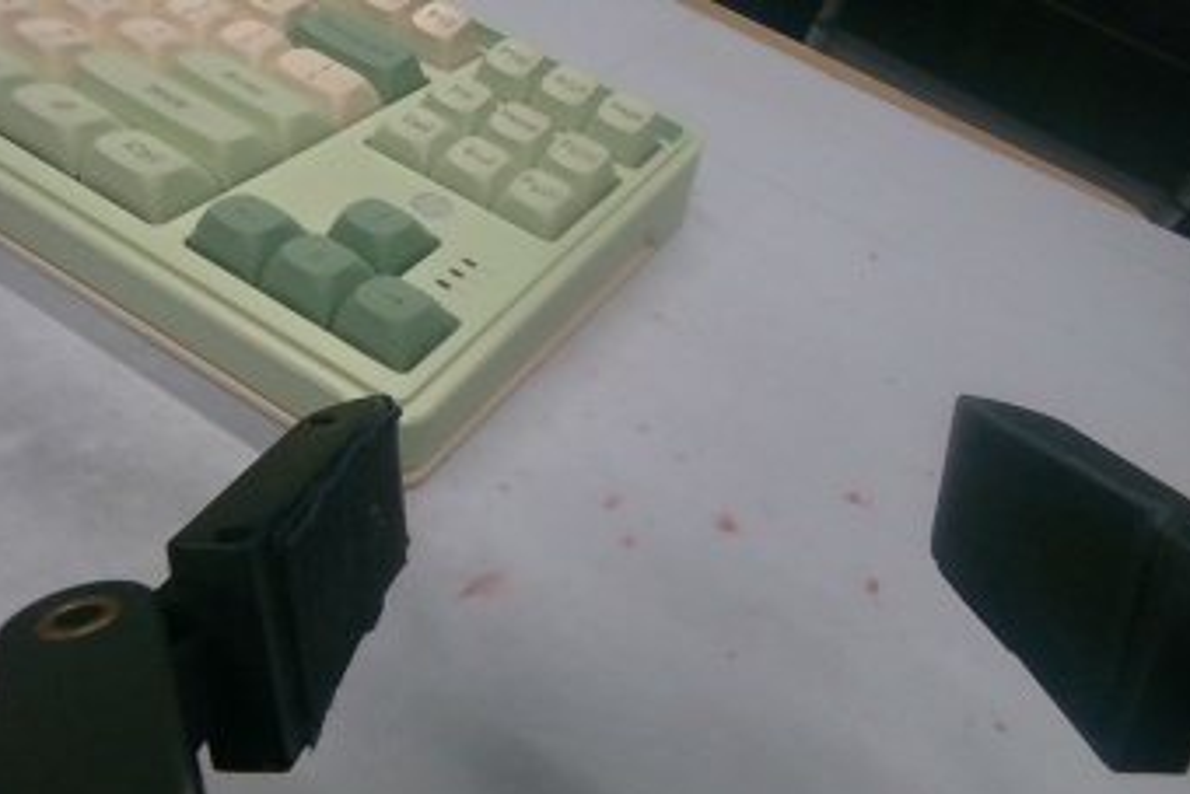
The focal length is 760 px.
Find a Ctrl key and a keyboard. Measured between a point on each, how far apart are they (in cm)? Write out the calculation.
Ctrl key: at (141, 173), depth ≈ 16.0 cm
Keyboard: at (348, 190), depth ≈ 18.3 cm
Difference across the image ≈ 3.6 cm
Depth difference = 18.3 − 16.0 = 2.3 cm
Total distance = √(difference across the image² + depth difference²) = √(3.6² + 2.3²) = 4.3 cm
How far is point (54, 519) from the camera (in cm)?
13.4
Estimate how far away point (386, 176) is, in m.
0.19
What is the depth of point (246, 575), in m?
0.06
